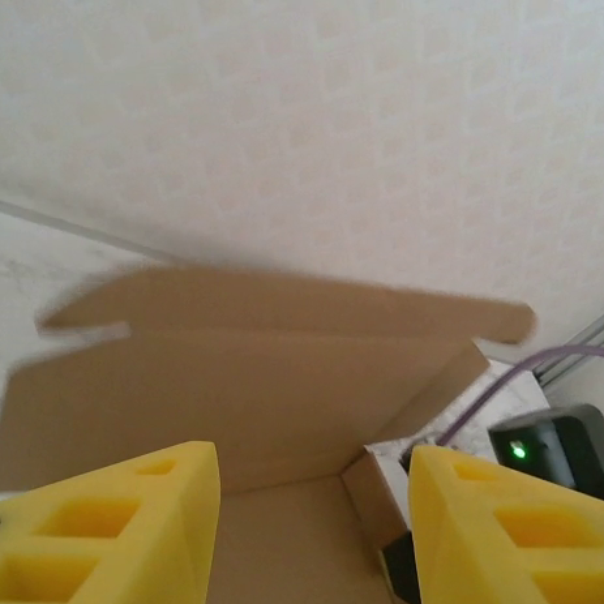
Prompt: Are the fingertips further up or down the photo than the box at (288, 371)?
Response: In the photo, the fingertips appear further down.

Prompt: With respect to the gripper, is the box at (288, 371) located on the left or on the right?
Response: That's left.

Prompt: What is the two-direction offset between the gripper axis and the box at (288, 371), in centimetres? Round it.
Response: It's 2 cm to the left and 10 cm down.

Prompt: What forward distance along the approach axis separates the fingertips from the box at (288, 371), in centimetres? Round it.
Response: Approx. 17 cm.

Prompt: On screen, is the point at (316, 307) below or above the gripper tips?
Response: The point at (316, 307) appears above the gripper tips in the image.

